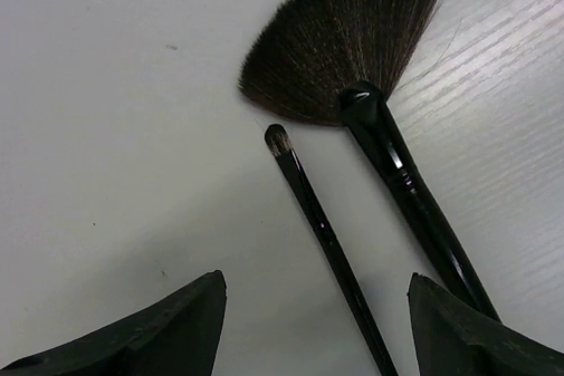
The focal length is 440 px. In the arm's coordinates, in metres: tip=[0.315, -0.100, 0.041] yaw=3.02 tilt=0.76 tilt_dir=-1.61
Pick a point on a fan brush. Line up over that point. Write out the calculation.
Fan brush: pixel (327, 60)
Spot straight below the gripper: (324, 264)
Error right in the image ≈ 0.003 m
Error up in the image ≈ 0.078 m
Image right, in the arm's axes = (cos(yaw), sin(yaw)) = (cos(3.02), sin(3.02)) = (-0.993, 0.121)
Image up, in the arm's axes = (-sin(yaw), cos(yaw)) = (-0.121, -0.993)
Move = error right * image right + error up * image up = 0.003 * (-0.993, 0.121) + 0.078 * (-0.121, -0.993) = (-0.012, -0.077) m
Goal = tip + move = (0.315, -0.100) + (-0.012, -0.077) = (0.303, -0.177) m
Length of the move = sqrt((-0.012)^2 + (-0.077)^2) = 0.078 m
Lined up to begin with (within 0.02 m)? 0.078 >= 0.02, so no
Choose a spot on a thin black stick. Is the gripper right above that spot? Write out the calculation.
Thin black stick: pixel (276, 137)
Spot straight below the gripper: (324, 264)
Error right in the image ≈ -0.018 m
Error up in the image ≈ 0.051 m
Image right, in the arm's axes = (cos(yaw), sin(yaw)) = (cos(3.02), sin(3.02)) = (-0.993, 0.121)
Image up, in the arm's axes = (-sin(yaw), cos(yaw)) = (-0.121, -0.993)
Move = error right * image right + error up * image up = -0.018 * (-0.993, 0.121) + 0.051 * (-0.121, -0.993) = (0.012, -0.053) m
Goal = tip + move = (0.315, -0.100) + (0.012, -0.053) = (0.327, -0.153) m
Length of the move = sqrt(0.012^2 + (-0.053)^2) = 0.054 m
Lined up (within 0.02 m)? 0.054 >= 0.02, so no
